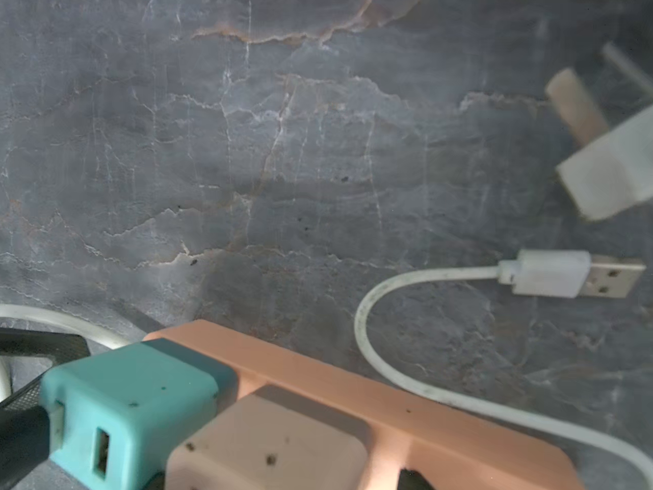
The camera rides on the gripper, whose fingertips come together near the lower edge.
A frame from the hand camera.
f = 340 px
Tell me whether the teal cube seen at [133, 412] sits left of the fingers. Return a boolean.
True
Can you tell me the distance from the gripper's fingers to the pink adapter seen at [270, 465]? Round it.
2 cm.
